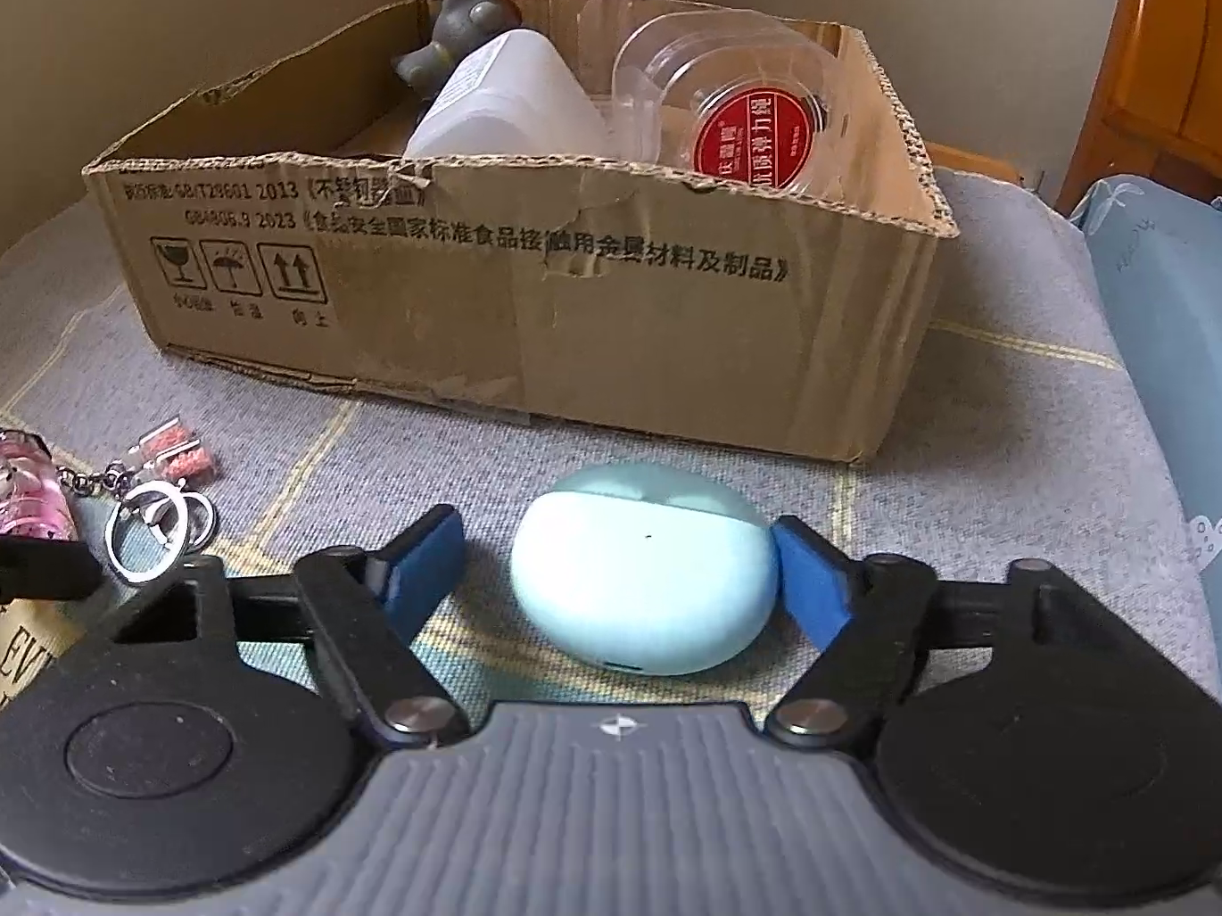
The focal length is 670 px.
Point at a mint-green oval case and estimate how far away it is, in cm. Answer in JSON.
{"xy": [644, 567], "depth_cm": 12.3}
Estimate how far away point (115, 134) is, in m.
0.365
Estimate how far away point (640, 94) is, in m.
0.187
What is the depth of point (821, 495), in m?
0.171
